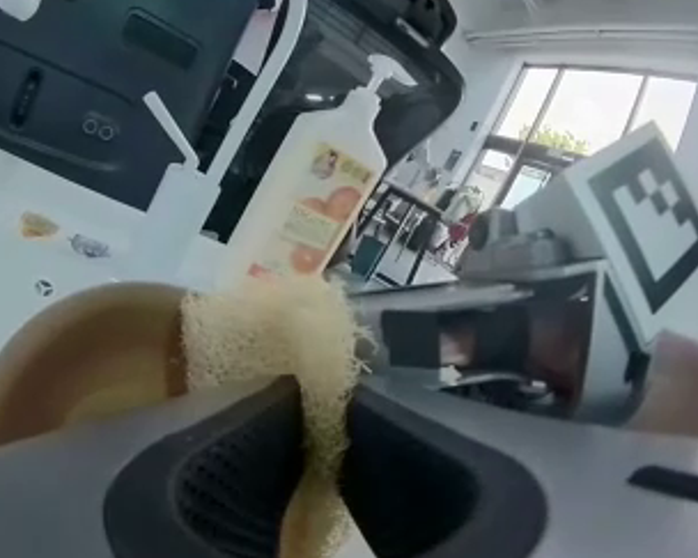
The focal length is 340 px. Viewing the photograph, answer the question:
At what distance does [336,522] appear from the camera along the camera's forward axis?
11.0cm

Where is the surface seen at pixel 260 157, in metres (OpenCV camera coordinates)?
(-0.203, -0.279, 0.744)

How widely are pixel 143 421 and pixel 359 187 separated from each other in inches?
11.93

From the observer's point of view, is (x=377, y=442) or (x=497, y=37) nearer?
(x=377, y=442)

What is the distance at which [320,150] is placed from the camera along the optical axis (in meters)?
0.305

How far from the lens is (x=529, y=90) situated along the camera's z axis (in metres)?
5.309

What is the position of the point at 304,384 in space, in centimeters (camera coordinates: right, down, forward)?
(-1.3, 3.1, 10.0)

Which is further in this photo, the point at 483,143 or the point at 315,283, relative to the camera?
the point at 483,143

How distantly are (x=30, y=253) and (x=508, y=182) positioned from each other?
6181 millimetres

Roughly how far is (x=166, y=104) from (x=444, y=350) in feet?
1.773

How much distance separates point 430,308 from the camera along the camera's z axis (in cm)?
11.7

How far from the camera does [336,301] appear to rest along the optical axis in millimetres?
108

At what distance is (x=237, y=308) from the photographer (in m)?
0.112

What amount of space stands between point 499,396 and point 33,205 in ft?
1.354

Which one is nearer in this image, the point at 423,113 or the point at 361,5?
the point at 361,5

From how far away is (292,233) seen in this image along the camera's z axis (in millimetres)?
337

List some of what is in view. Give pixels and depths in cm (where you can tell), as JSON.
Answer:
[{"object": "brown bowl", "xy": [76, 363]}, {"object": "yellow sponge", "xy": [267, 334], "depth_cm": 10.7}]

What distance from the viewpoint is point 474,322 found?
11.9cm
